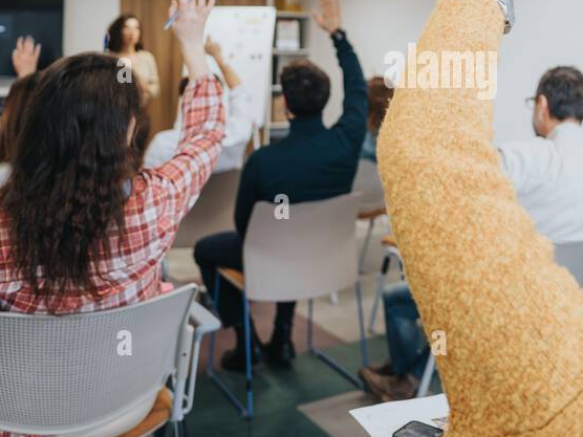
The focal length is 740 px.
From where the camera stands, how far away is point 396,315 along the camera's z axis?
3317 millimetres

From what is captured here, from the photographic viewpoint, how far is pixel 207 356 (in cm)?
387

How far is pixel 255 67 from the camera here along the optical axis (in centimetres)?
692

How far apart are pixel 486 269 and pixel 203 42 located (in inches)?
76.2

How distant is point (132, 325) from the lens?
6.37ft

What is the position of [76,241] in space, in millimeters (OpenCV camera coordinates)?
(-501, 45, 1939)

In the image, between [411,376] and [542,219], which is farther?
[411,376]

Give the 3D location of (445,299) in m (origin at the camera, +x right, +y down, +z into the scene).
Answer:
(0.14, 0.07, 0.66)

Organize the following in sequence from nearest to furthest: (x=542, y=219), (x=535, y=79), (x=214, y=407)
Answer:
(x=542, y=219), (x=214, y=407), (x=535, y=79)

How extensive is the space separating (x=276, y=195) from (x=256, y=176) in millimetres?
143

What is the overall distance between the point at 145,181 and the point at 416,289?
1489 millimetres

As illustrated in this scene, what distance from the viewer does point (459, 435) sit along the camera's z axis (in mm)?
718

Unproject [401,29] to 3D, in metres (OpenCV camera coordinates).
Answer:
(1.08, -1.89, 7.21)

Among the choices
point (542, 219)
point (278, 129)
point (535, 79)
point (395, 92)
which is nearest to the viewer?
point (395, 92)

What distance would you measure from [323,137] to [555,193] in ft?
3.71

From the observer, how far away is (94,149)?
1.93 meters

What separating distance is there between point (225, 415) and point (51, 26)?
17.8ft

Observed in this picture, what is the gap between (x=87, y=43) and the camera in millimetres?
7899

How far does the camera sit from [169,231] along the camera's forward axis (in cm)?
214

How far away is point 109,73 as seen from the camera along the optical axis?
1951mm

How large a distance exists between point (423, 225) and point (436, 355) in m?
0.12

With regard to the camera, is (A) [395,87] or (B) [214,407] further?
(B) [214,407]

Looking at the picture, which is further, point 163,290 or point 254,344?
point 254,344
